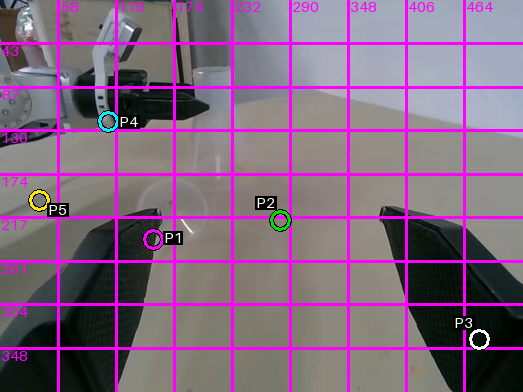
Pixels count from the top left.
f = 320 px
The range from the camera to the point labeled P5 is 35.5 cm.
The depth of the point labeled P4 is 31.5 cm.
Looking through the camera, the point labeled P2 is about 31.4 cm away.
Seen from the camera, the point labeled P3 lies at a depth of 6.1 cm.
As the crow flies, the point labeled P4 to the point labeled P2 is 19.5 cm.
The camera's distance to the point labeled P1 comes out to 9.6 cm.
